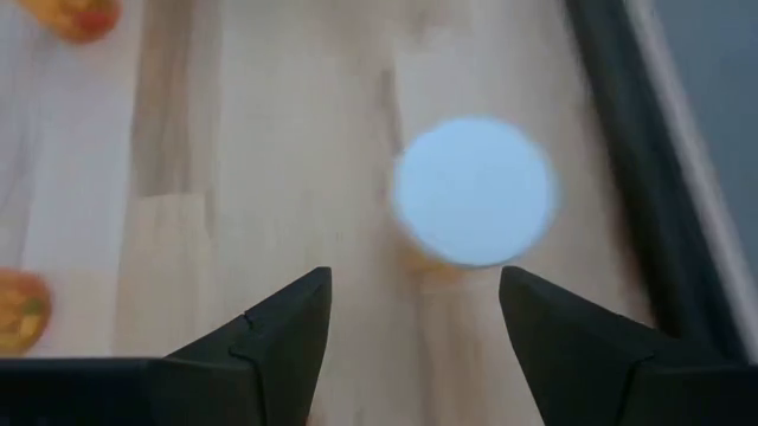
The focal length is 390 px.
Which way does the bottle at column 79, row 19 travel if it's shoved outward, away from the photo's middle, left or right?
left
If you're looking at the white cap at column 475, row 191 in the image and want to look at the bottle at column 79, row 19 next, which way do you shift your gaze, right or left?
left
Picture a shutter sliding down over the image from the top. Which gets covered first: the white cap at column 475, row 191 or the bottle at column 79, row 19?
the bottle
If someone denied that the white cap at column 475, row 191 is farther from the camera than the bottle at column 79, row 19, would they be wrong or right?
right
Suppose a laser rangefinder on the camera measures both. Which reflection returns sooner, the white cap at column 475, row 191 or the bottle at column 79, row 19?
the white cap
